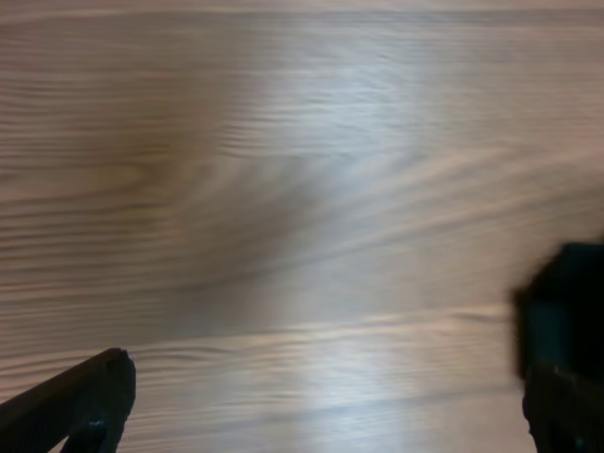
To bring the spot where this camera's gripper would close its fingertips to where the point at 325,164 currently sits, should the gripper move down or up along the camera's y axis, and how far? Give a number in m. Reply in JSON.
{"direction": "up", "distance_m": 0.076}

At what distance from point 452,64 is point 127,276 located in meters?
0.259

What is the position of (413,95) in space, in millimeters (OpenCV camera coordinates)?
(75, -88, 269)

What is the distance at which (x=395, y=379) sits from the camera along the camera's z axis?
31.6cm

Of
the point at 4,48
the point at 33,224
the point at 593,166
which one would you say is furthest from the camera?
the point at 593,166

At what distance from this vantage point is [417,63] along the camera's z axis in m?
0.265

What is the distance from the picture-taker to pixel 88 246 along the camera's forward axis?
275 millimetres

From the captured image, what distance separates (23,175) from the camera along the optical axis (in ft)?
0.860

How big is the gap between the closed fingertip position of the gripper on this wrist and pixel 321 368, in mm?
225

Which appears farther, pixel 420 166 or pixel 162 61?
pixel 420 166

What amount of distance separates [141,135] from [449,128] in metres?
0.203

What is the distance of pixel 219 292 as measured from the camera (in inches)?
11.36

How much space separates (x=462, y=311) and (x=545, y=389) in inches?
9.39

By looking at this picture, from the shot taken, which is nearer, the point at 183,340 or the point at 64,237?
the point at 64,237

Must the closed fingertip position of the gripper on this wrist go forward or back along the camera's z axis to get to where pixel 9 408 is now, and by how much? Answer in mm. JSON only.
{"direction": "back", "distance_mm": 27}

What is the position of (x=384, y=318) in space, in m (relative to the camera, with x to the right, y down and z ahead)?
(0.062, 0.069, 0.303)

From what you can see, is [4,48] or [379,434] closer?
[4,48]

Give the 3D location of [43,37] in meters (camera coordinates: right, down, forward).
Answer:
(-0.149, -0.110, 0.247)

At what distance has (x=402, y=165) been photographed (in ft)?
0.916

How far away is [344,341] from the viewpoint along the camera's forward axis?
0.999 ft

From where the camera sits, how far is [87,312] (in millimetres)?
284

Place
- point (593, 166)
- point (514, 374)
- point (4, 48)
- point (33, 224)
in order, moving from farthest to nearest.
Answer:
point (514, 374), point (593, 166), point (33, 224), point (4, 48)

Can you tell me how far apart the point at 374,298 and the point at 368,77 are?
0.155 m

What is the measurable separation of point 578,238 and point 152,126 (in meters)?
0.319

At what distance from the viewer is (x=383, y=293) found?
29.9 cm

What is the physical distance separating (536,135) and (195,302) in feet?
0.886

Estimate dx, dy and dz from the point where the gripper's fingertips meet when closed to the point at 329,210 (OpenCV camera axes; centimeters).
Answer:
(1.3, -4.5, 18.7)
